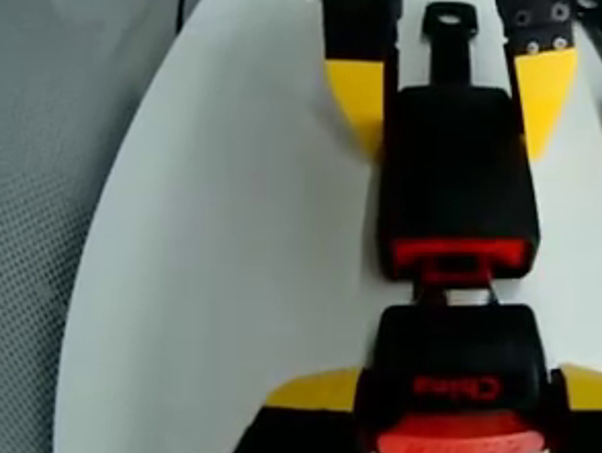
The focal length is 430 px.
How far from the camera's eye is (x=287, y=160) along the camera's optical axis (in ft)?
0.593

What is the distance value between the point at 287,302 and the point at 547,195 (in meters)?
0.104

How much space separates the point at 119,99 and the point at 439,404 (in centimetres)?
24.5

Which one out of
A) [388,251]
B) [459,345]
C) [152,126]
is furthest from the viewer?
[152,126]

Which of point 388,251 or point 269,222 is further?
point 269,222

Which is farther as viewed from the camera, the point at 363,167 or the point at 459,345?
the point at 363,167

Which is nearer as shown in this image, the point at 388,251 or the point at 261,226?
the point at 388,251

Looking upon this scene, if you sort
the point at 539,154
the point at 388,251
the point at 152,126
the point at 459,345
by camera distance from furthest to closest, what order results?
the point at 152,126, the point at 539,154, the point at 388,251, the point at 459,345

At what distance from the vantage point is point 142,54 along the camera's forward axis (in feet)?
0.850

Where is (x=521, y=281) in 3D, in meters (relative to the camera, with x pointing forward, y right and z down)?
(0.131, 0.073, 0.020)

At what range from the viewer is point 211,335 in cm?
15.5

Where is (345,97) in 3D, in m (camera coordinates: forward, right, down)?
(0.144, 0.014, -0.044)

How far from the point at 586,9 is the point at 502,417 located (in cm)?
21.6

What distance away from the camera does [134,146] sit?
0.213 m

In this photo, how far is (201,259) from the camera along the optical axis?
0.171 metres

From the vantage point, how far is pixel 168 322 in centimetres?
16.2

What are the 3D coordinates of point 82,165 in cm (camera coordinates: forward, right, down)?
(23.0, -13.1, -3.0)

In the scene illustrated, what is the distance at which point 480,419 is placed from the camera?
89 mm

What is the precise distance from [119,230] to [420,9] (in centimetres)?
19.0

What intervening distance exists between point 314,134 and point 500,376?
126 mm

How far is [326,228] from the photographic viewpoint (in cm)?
16.2

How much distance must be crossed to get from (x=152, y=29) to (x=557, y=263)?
275mm

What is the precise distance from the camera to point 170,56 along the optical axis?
0.243 metres
